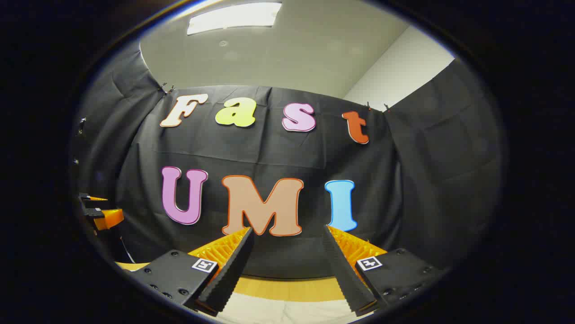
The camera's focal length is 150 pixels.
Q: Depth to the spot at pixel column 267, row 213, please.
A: Roughly 564 millimetres.
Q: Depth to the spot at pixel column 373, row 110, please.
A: Roughly 953 millimetres.
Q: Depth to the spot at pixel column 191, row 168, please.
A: Roughly 584 millimetres.
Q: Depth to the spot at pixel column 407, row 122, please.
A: Roughly 733 millimetres.
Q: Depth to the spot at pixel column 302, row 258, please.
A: Roughly 519 millimetres.
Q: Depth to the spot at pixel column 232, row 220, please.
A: Roughly 532 millimetres.
